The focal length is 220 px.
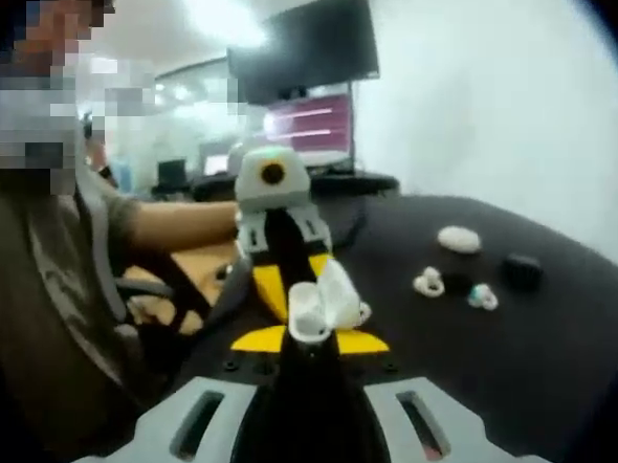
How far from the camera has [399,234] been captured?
32.8cm

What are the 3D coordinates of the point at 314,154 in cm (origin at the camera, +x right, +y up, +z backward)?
(1.9, 25.2, -69.4)

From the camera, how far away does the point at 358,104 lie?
1751 millimetres

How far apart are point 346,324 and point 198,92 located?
3.225 metres

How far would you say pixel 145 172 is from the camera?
2370 mm

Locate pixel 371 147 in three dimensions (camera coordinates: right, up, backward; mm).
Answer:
(503, 680, -1648)

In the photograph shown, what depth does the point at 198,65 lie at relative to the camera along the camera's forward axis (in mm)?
2100

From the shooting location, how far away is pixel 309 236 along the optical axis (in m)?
0.203

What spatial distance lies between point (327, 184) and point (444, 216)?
33.28 inches

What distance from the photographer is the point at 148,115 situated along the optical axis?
7.187 feet

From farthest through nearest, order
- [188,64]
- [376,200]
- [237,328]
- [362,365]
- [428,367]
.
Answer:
[188,64] → [376,200] → [237,328] → [428,367] → [362,365]

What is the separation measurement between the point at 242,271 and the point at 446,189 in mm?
897

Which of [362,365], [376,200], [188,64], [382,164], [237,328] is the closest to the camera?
[362,365]

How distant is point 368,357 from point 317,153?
0.694 metres

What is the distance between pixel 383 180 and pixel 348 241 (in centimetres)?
105.3

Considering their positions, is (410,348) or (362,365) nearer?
(362,365)

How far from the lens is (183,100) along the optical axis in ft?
7.362

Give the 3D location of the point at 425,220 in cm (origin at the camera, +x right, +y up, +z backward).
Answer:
(22.9, 2.1, -39.2)

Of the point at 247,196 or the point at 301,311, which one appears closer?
the point at 301,311

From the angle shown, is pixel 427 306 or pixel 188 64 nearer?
pixel 427 306

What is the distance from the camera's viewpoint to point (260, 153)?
0.648 feet

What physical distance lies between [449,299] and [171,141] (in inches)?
126.13

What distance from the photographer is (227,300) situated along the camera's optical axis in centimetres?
18.3
